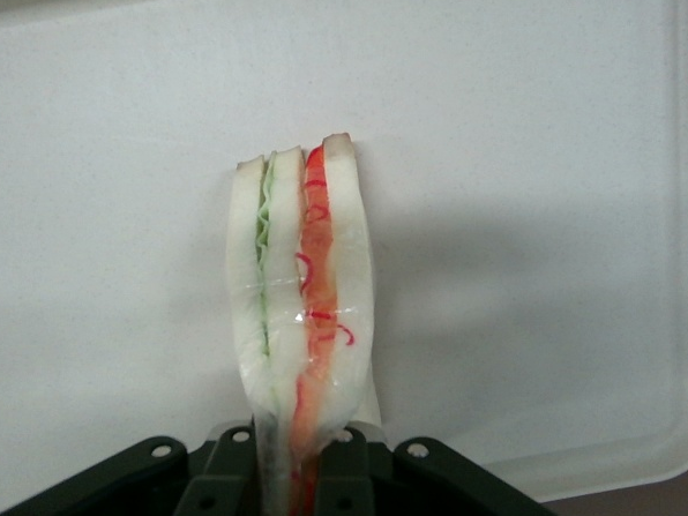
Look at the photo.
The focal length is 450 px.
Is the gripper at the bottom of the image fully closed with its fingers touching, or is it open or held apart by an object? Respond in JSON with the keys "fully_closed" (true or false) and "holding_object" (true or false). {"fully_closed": false, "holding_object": true}
What's nearer the camera in this picture, pixel (162, 67) or the sandwich at (301, 289)? The sandwich at (301, 289)
Estimate how far from the lens pixel (55, 60) is. I need it in m. 0.181 metres
Next, the distance between the tray at (521, 207) and the sandwich at (301, 289). I need it in m. 0.117 metres
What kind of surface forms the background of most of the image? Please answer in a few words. A plain, white, tray-like surface.
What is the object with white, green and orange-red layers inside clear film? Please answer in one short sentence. It is a sandwich in clear plastic wrapping.
